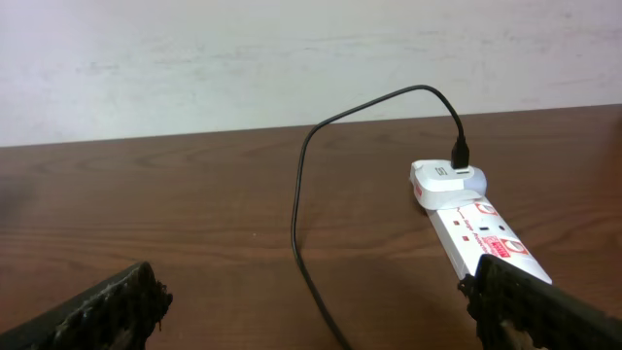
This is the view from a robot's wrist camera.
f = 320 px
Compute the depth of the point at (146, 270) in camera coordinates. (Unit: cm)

8.6

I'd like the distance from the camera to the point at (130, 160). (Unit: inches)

22.0

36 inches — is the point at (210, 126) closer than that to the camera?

yes

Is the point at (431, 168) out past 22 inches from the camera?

no

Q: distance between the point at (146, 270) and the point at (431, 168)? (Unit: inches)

12.5

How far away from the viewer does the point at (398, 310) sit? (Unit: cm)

26.5

